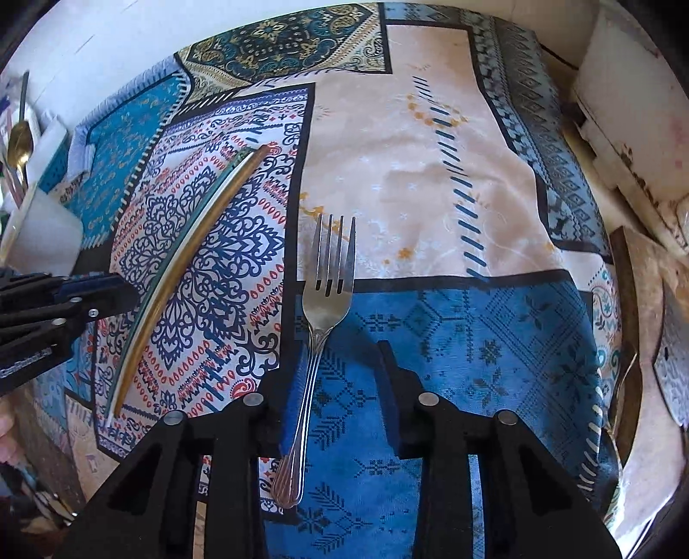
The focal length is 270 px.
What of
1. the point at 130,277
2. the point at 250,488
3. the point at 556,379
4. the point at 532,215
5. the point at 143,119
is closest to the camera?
the point at 250,488

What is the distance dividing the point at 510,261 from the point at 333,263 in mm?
101

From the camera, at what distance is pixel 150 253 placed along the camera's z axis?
0.524 ft

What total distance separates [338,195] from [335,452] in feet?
0.462

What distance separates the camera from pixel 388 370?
96 millimetres

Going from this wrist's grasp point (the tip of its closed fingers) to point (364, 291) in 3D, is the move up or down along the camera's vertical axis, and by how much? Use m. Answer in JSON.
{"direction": "up", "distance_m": 0.033}

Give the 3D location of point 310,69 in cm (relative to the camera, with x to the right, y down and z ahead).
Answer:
(-2.7, -22.4, 20.9)

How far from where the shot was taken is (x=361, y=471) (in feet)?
0.352

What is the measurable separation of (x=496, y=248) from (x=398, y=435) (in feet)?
0.383

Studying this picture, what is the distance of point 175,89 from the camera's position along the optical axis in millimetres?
230

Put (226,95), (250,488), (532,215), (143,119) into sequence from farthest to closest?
(143,119) > (226,95) > (532,215) > (250,488)

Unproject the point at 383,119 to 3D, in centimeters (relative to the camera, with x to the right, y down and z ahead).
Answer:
(3.5, -12.4, 17.0)

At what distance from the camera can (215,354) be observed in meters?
0.133

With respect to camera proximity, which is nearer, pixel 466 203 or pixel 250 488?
pixel 250 488

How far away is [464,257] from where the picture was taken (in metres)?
0.133

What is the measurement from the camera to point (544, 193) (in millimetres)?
132

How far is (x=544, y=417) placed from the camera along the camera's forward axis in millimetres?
101

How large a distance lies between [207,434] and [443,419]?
7.1cm

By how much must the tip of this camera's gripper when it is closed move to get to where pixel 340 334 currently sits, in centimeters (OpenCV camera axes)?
(0.1, -1.2, 0.0)

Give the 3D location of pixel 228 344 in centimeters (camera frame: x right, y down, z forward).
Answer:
(-5.9, 3.3, 13.3)

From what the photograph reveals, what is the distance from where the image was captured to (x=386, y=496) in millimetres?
101

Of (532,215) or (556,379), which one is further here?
(532,215)

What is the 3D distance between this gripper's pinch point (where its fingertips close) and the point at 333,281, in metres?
0.039

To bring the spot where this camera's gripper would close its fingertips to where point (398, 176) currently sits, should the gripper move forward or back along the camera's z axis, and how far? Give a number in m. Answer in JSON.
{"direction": "forward", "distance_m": 0.023}

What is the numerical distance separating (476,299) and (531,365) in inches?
2.01

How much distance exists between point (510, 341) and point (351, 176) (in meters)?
0.133

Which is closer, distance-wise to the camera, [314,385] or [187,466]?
[187,466]
